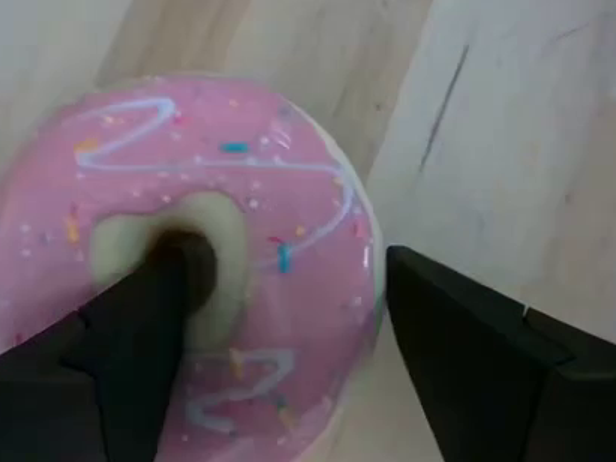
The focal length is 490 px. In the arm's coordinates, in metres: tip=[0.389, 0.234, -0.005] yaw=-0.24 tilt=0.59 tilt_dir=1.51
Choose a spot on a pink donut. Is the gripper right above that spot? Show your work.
Pink donut: at (182, 257)
Spot straight below the gripper: (299, 275)
Offset right in the image ≈ -0.022 m
Offset up in the image ≈ 0.003 m
Image right, in the arm's axes = (cos(yaw), sin(yaw)) = (cos(-0.24), sin(-0.24)) = (0.971, -0.238)
Image up, in the arm's axes = (-sin(yaw), cos(yaw)) = (0.238, 0.971)
Move = offset right × image right + offset up × image up = -0.022 × (0.971, -0.238) + 0.003 × (0.238, 0.971) = (-0.021, 0.008) m
Goal = tip + move = (0.389, 0.234) + (-0.021, 0.008) = (0.368, 0.242) m
Length of the move = √((-0.021)² + 0.008²) = 0.022 m
Lined up (within 0.02 m)? 0.022 ≥ 0.02, so no
